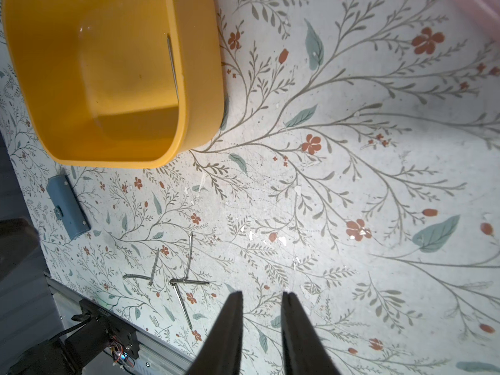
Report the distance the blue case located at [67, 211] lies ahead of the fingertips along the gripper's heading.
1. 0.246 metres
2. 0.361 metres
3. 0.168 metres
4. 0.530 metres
1.
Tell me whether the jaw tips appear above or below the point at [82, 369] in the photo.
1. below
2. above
2.
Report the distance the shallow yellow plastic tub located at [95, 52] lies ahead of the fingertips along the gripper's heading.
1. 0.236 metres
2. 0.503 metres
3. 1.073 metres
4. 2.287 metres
1.
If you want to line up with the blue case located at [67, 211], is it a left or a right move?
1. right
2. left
2.
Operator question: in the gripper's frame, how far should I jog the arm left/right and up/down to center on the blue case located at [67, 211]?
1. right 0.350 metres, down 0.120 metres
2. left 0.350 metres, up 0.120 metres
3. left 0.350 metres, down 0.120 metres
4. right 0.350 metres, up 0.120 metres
3.
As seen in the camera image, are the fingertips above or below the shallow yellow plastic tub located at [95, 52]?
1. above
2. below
2.
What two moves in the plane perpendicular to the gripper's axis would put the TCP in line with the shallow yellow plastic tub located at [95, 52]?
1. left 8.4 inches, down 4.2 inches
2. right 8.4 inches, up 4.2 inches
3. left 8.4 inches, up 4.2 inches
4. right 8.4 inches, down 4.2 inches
3.
